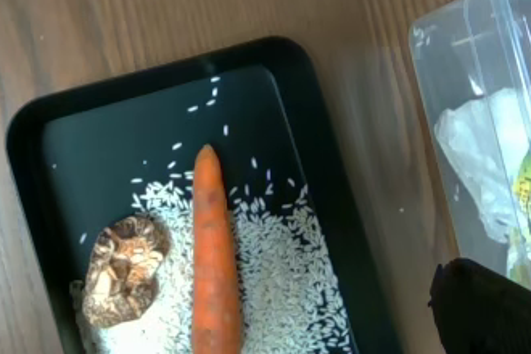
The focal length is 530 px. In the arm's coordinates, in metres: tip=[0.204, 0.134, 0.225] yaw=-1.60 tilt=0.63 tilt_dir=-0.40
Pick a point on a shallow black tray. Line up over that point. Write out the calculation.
Shallow black tray: at (90, 137)
Spot straight below the gripper: (88, 207)
Error right in the image ≈ 0.001 m
Error up in the image ≈ 0.043 m
Image right, in the arm's axes = (cos(yaw), sin(yaw)) = (cos(-1.60), sin(-1.60)) = (-0.029, -1.000)
Image up, in the arm's axes = (-sin(yaw), cos(yaw)) = (1.000, -0.029)
Move = error right * image right + error up * image up = 0.001 * (-0.029, -1.000) + 0.043 * (1.000, -0.029) = (0.043, -0.002) m
New position = tip + move = (0.204, 0.134) + (0.043, -0.002) = (0.247, 0.132) m
Distance to move = sqrt(0.043^2 + (-0.002)^2) = 0.043 m
Lined up already (within 0.02 m)? 0.043 >= 0.02, so no
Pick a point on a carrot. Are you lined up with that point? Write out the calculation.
Carrot: at (214, 275)
Spot straight below the gripper: (88, 207)
Error right in the image ≈ 0.073 m
Error up in the image ≈ -0.039 m
Image right, in the arm's axes = (cos(yaw), sin(yaw)) = (cos(-1.60), sin(-1.60)) = (-0.029, -1.000)
Image up, in the arm's axes = (-sin(yaw), cos(yaw)) = (1.000, -0.029)
Move = error right * image right + error up * image up = 0.073 * (-0.029, -1.000) + (-0.039) * (1.000, -0.029) = (-0.041, -0.072) m
New position = tip + move = (0.204, 0.134) + (-0.041, -0.072) = (0.163, 0.062) m
Distance to move = sqrt((-0.041)^2 + (-0.072)^2) = 0.083 m
Lined up (within 0.02 m)? 0.083 >= 0.02, so no
